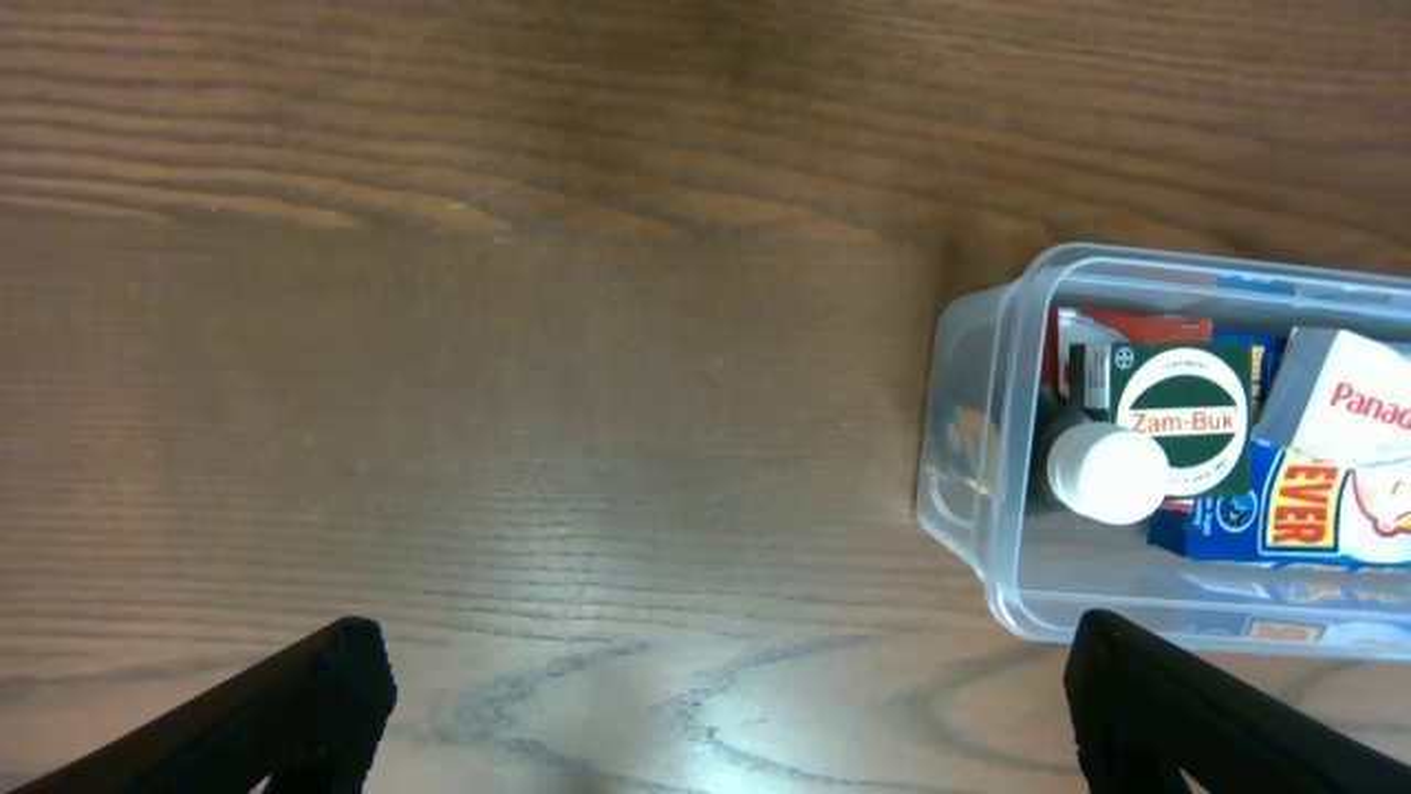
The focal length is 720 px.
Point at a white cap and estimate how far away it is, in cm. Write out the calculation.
Pixel: (1101, 468)
Endpoints: (1091, 519), (1121, 429)
Span in pixels = sqrt((1121 - 1091)^2 + (519 - 429)^2) = 95 px
Real span: about 3.0 cm
Distance from the camera = focal length * real span / span in pixels = 720 * 3.0 / 95 = 22.7 cm
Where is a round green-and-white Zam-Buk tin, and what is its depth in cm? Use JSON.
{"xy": [1180, 420], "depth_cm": 27.1}
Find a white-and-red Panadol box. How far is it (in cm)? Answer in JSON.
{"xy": [1368, 409], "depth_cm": 29.0}
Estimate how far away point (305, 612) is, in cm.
30.9
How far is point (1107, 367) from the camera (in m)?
0.27
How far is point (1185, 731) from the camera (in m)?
0.07
